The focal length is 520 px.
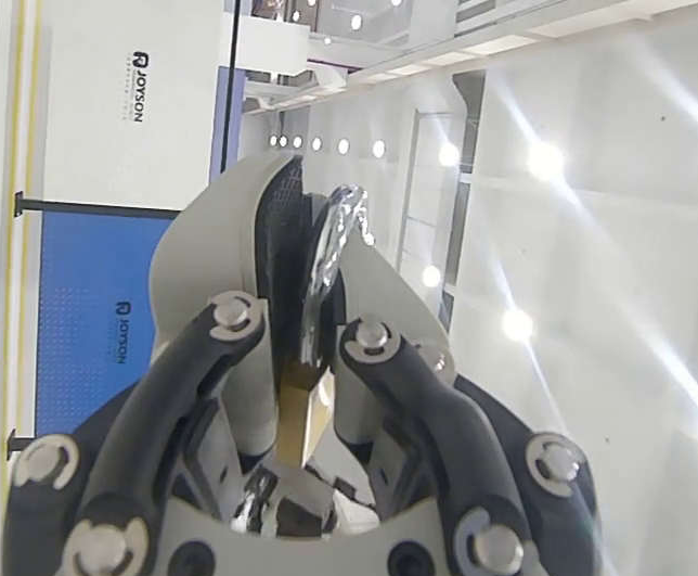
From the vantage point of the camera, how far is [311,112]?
1223.5 centimetres

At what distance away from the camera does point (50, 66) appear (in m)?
2.54

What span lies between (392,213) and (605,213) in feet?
14.30

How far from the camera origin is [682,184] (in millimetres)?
6716

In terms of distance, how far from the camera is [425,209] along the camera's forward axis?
1028.4 centimetres

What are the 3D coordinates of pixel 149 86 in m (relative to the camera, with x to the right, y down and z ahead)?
(-1.118, -1.118, 2.704)

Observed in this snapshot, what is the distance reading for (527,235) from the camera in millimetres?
8741

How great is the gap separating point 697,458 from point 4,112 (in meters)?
8.10

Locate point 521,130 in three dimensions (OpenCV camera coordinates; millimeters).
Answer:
(2926, -2638, 8628)

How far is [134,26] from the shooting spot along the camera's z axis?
2.57m

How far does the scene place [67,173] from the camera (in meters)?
2.76

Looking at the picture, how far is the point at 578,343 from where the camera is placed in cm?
812.5

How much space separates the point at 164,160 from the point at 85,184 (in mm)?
471

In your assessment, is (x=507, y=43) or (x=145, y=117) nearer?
(x=145, y=117)

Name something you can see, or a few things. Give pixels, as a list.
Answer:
- lock (299, 409)

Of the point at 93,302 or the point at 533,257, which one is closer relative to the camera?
the point at 93,302

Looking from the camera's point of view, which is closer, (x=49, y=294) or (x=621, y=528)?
(x=49, y=294)

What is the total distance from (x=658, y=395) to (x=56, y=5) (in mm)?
7915
